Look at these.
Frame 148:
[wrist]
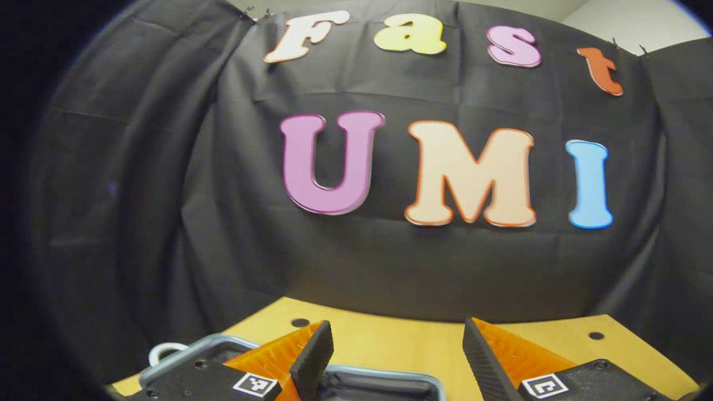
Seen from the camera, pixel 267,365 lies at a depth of 3.2 inches.
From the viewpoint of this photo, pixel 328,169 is 26.6 inches away.
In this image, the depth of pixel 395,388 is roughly 11.7 inches.
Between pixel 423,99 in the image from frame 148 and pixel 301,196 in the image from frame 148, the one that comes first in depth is pixel 423,99 in the image from frame 148.
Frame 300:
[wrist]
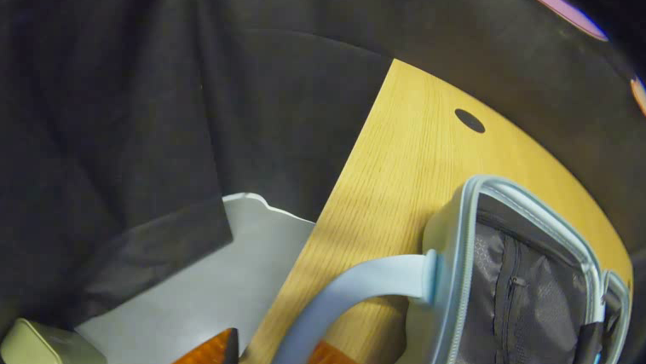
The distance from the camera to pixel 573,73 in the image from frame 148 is 18.3 inches.
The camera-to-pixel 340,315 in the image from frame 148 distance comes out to 25.8 inches.
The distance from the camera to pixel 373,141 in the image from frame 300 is 9.7 inches.
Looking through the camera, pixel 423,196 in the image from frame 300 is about 8.6 inches away.
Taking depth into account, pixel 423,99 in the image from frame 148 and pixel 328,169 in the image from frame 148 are 12.9 inches apart.
